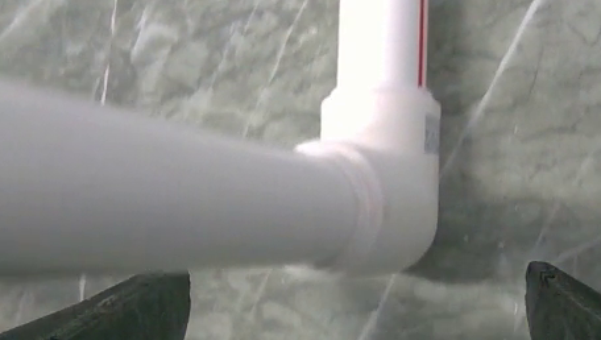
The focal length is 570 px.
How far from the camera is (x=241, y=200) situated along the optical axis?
0.329 feet

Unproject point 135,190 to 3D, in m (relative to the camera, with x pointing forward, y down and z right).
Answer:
(0.085, 0.003, -0.023)

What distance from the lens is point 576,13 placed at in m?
0.151

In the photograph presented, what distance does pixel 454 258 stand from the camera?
162 millimetres

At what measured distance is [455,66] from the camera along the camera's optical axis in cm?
16.9

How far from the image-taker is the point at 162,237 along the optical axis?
9.0 centimetres

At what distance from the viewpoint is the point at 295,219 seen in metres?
0.110

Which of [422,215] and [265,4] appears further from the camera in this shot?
[265,4]

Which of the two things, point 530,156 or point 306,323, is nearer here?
point 530,156

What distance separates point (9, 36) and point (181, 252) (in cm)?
24.5

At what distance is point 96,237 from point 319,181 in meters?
0.048

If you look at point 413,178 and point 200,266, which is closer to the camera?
point 200,266

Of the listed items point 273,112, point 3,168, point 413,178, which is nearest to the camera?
point 3,168

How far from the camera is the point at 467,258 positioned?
160 mm

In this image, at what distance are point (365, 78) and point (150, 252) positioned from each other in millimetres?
81

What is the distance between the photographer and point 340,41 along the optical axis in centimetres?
16.1

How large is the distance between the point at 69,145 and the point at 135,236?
0.053 ft

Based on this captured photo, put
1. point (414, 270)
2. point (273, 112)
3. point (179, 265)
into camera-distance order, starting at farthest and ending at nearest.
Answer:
point (273, 112) > point (414, 270) > point (179, 265)

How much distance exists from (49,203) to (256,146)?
1.70 inches

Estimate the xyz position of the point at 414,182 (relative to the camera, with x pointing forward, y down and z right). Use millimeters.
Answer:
(143, 3, 29)

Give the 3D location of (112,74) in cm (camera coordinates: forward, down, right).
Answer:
(25.2, -3.9, -7.7)

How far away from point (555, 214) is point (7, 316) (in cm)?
24.5

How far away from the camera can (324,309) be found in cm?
18.4
